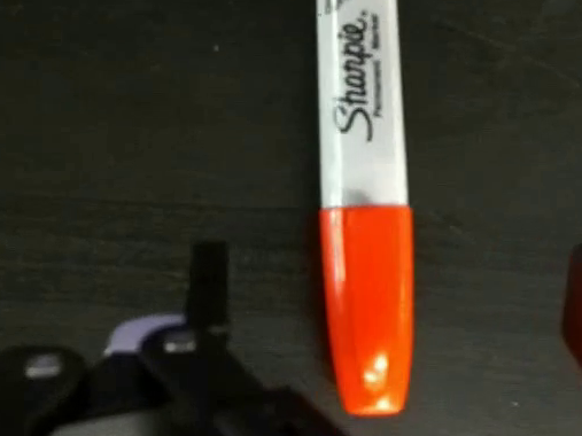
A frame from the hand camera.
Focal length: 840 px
[request] What's the 3D distance the marker at pixel (359,82) to the red-orange cap at pixel (364,231)?
[reply] approximately 1.5 inches
[request] Can you estimate how wide the red-orange cap at pixel (364,231) actually is?
[reply] approximately 0.8 inches
[request] Need to know how long the red-orange cap at pixel (364,231) is before moving on.
[reply] approximately 2.1 inches
